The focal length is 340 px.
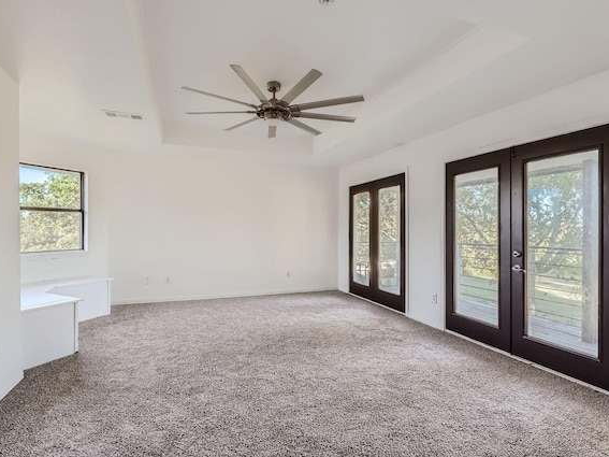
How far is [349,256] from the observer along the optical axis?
661 centimetres

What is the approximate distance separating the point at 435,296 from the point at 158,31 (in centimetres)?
417

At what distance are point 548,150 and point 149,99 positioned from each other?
384 centimetres

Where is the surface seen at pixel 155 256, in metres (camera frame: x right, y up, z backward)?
(-2.59, -0.48, -5.75)

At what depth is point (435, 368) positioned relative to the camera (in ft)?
10.3

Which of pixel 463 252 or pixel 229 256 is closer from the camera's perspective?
pixel 463 252

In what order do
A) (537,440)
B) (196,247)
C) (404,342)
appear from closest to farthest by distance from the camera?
1. (537,440)
2. (404,342)
3. (196,247)

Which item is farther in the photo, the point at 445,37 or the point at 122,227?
the point at 122,227

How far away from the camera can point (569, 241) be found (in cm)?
299

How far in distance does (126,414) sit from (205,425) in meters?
0.59

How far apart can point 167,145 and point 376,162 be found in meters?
3.39

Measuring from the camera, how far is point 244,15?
247 cm

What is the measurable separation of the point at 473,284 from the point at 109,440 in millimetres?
3728

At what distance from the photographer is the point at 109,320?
454cm

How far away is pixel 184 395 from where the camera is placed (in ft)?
8.37

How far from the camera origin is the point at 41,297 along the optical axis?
343cm

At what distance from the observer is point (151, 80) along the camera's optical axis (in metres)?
3.39

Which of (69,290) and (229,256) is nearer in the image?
(69,290)

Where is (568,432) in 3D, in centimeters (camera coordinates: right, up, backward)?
(165, -128, -217)

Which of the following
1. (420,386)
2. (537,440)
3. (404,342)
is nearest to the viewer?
(537,440)

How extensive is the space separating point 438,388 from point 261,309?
3.12 meters

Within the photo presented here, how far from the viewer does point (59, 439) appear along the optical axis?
1999mm

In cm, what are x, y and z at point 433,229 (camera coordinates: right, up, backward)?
(169, -1, -448)
